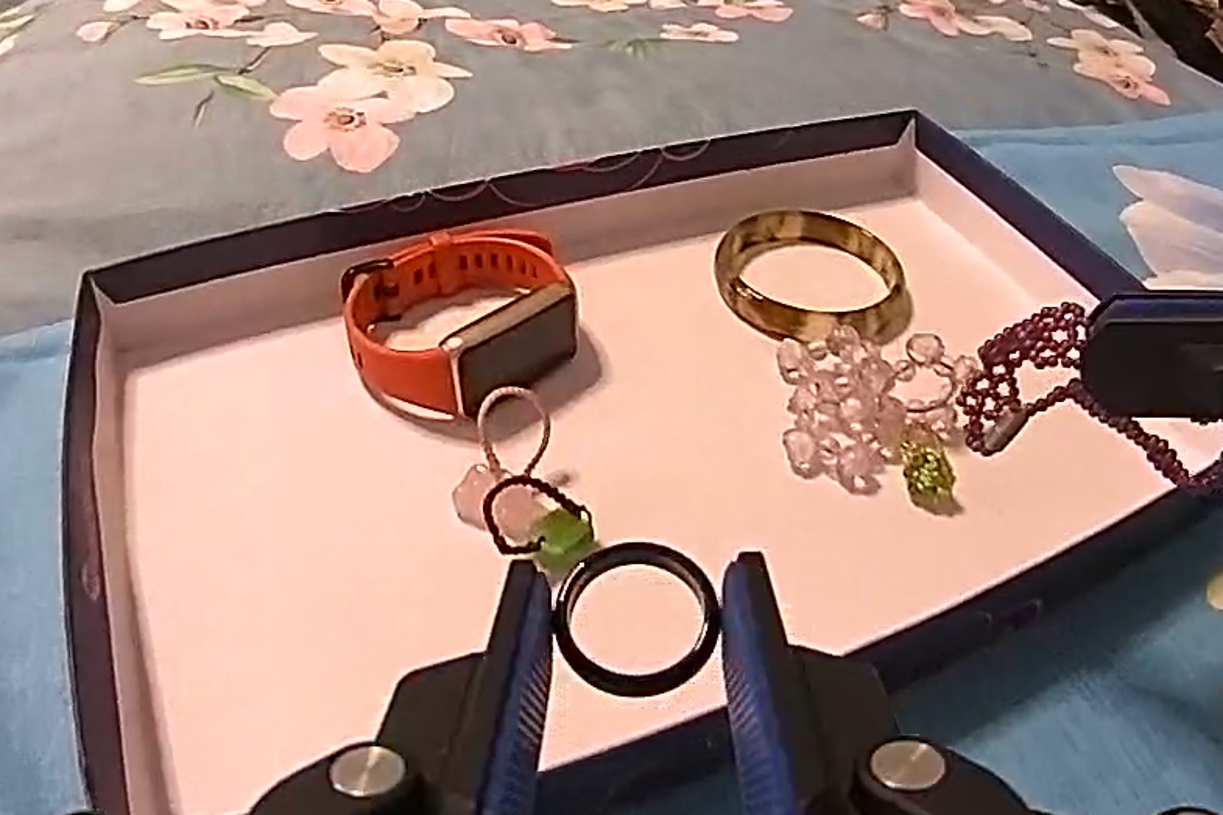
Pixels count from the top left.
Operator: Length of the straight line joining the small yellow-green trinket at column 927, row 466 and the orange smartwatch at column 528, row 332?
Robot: ~11.1 centimetres
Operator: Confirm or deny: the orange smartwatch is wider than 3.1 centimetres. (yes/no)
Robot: yes
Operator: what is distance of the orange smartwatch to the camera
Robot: ~25.4 centimetres
